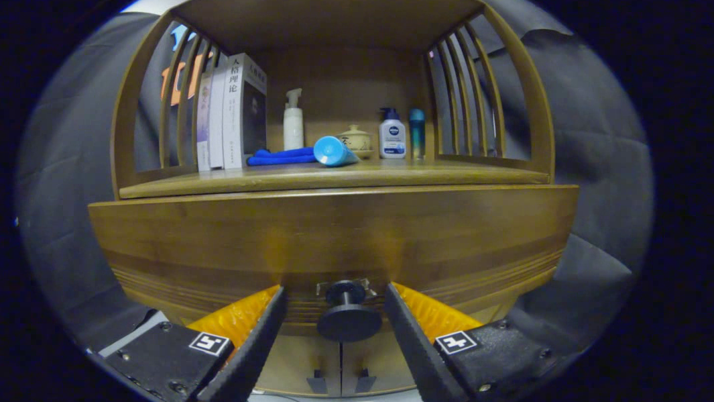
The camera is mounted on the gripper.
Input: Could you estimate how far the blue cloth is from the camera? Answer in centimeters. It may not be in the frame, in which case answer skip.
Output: Around 35.3 centimeters.
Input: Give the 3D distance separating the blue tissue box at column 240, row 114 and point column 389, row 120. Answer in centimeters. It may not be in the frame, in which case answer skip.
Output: skip
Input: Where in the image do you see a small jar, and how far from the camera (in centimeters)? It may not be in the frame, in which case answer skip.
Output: column 355, row 139, 42.0 centimeters
